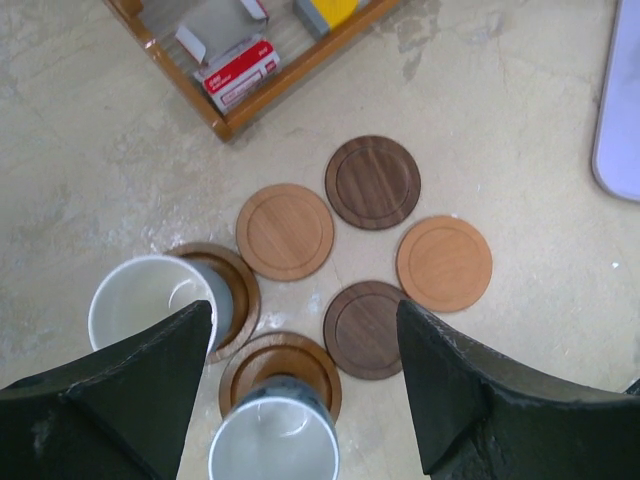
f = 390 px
To avoid the dark coaster at x=361, y=337, the gripper should sidestep left.
The sideways direction that takes the gripper away from the orange coaster at x=285, y=224 is right.
Vertical direction of the orange coaster at x=285, y=224 from the dark coaster at x=361, y=337 in the frame: up
